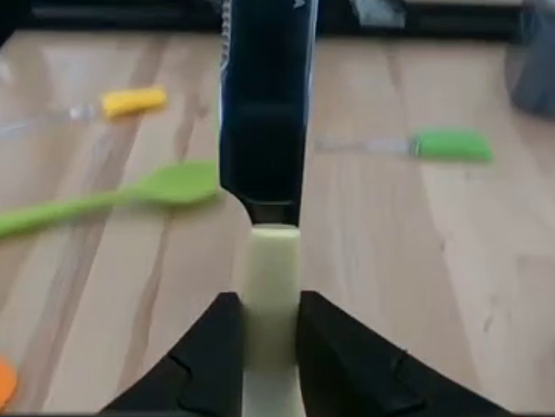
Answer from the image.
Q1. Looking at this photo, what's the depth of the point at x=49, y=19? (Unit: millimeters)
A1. 551 millimeters or so.

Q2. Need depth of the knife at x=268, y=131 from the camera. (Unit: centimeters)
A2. It's 9.1 centimeters away.

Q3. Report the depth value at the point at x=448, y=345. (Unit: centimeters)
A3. Looks like 29.7 centimeters.

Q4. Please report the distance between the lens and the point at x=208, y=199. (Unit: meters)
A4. Maybe 0.371 meters.

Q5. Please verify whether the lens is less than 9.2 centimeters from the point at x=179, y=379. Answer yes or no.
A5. Yes

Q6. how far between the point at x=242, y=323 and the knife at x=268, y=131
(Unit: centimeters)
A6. I'd say 3.5 centimeters.

